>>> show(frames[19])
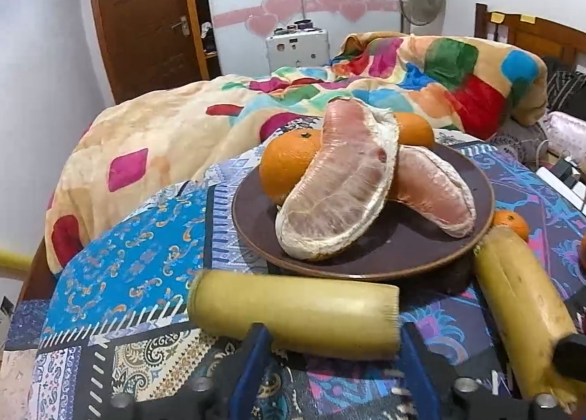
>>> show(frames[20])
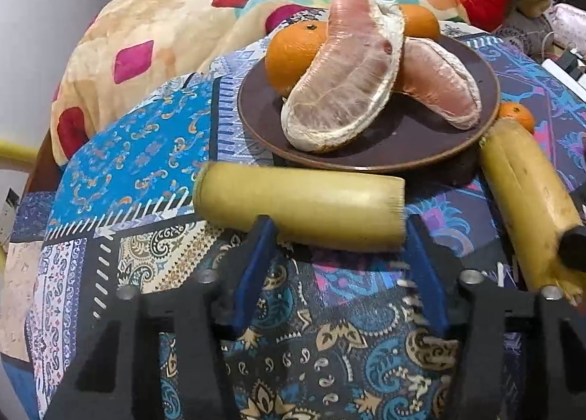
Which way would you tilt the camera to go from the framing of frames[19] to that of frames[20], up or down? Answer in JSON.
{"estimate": "down"}

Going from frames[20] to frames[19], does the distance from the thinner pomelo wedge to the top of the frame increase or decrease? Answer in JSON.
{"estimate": "increase"}

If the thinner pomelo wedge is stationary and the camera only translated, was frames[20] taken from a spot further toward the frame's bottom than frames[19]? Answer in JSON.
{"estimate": "yes"}

